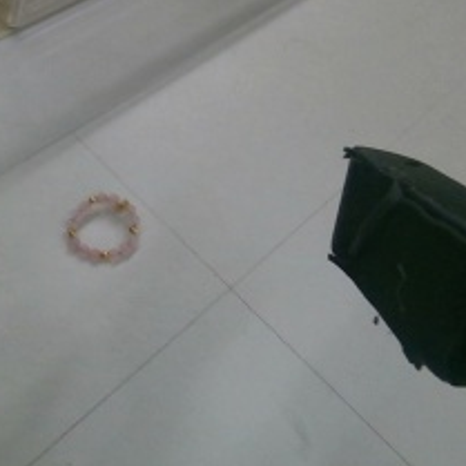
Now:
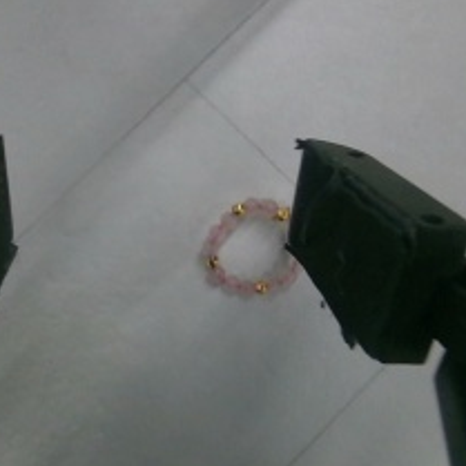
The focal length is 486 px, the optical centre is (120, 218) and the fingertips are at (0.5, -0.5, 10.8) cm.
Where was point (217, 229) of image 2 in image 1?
[77, 212]
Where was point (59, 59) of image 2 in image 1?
out of view
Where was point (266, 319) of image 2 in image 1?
[113, 283]
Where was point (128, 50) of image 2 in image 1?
[37, 113]
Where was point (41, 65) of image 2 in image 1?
out of view
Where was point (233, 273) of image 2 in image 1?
[85, 242]
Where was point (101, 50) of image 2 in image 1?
[19, 112]
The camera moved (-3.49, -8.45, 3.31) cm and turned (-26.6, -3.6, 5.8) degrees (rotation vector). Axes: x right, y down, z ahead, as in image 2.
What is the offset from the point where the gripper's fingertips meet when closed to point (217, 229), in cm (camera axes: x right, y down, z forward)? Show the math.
Same point in image 1: (77, 212)
Lens distortion: small
Corrected for the turn = (77, 212) rotated by (26.6, 3.6, -5.8) degrees = (92, -28)
Disparity in y = -28 - 229 = -257 px
Pixels from centre = -28 - 218 = -246 px
Depth = (focal length × move down - pixels from centre × move ahead) / disparity = (486 × (-8.45) - (-246) × 3.31) / (-257) = (-4106.7 - (-814.26)) / (-257) = -3292.44 / (-257) = 12.8 cm
Right of the camera = (x - centre x) × depth / focal length = (217 - 120) × 12.8 / 486 = 2.6 cm
Down from the camera = (y - centre y) × depth / focal length = (229 - 218) × 12.8 / 486 = 0.3 cm
Offset = (right, down, depth) - fingertips = (2.6, 0.3, 12.8) - (0.5, -0.5, 10.8) = (2.1, 0.8, 2.0) cm
Between the fingers? no
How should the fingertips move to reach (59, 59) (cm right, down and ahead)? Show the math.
Same point in image 1: out of view, so can't triangulate
Estimated depth ≈ 13.7 cm
Right of the camera = (x - centre x) × depth / focal length = (59 - 120) × 13.7 / 486 = -1.7 cm
Down from the camera = (y - centre y) × depth / focal length = (59 - 218) × 13.7 / 486 = -4.5 cm
Offset = (right, down, depth) - fingertips = (-1.7, -4.5, 13.7) - (0.5, -0.5, 10.8) = (-2.2, -4.0, 2.9) cm
Between the fingers? no
